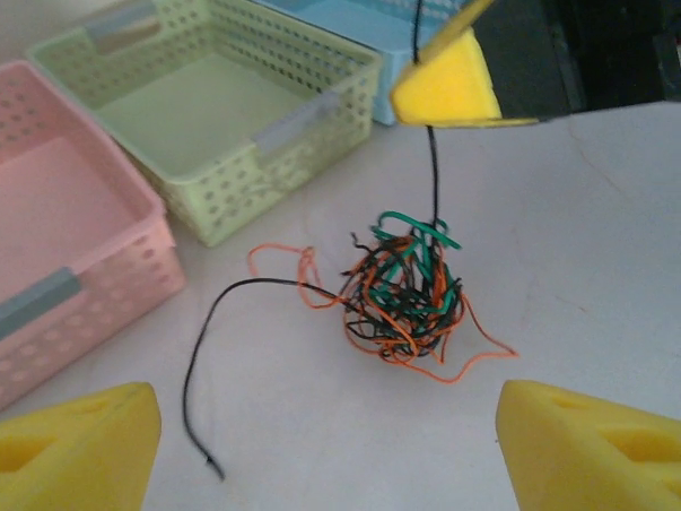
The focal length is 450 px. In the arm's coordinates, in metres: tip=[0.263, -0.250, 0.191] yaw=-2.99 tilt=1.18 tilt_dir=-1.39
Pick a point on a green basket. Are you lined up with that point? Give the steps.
Green basket: pixel (230, 98)
Spot straight below the gripper: below the picture
Offset right in the picture ≈ -0.114 m
Offset up in the picture ≈ 0.405 m
Picture right, in the arm's axes = (cos(yaw), sin(yaw)) = (cos(-2.99), sin(-2.99)) = (-0.989, -0.151)
Picture up, in the arm's axes = (-sin(yaw), cos(yaw)) = (0.151, -0.989)
Move = offset right × picture right + offset up × picture up = -0.114 × (-0.989, -0.151) + 0.405 × (0.151, -0.989) = (0.174, -0.383) m
New position = tip + move = (0.263, -0.250) + (0.174, -0.383) = (0.437, -0.633) m
Distance to move = √(0.174² + (-0.383)²) = 0.421 m
Lined up (within 0.02 m)? 0.421 ≥ 0.02, so no
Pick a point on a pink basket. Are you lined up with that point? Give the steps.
Pink basket: pixel (60, 185)
Spot straight below the gripper: below the picture
Offset right in the picture ≈ -0.261 m
Offset up in the picture ≈ 0.278 m
Picture right, in the arm's axes = (cos(yaw), sin(yaw)) = (cos(-2.99), sin(-2.99)) = (-0.989, -0.151)
Picture up, in the arm's axes = (-sin(yaw), cos(yaw)) = (0.151, -0.989)
Move = offset right × picture right + offset up × picture up = -0.261 × (-0.989, -0.151) + 0.278 × (0.151, -0.989) = (0.300, -0.236) m
New position = tip + move = (0.263, -0.250) + (0.300, -0.236) = (0.563, -0.486) m
Distance to move = √(0.300² + (-0.236)²) = 0.382 m
Lined up (within 0.02 m)? 0.382 ≥ 0.02, so no
